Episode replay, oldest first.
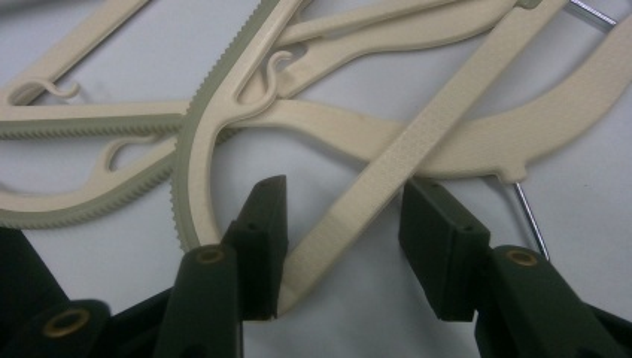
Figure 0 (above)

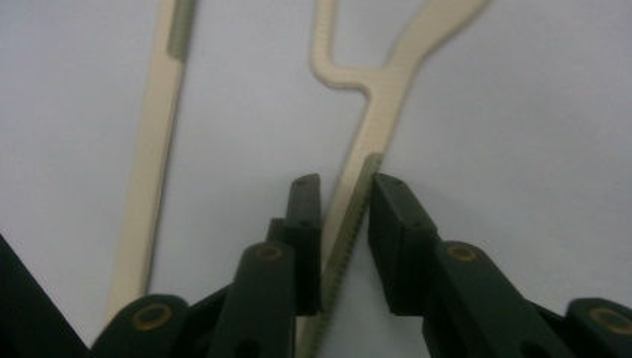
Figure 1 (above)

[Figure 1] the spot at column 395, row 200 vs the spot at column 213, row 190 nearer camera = the spot at column 395, row 200
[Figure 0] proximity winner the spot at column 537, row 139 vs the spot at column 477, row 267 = the spot at column 477, row 267
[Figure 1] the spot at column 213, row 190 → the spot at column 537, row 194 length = 11 cm
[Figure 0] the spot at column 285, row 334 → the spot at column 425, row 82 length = 10 cm
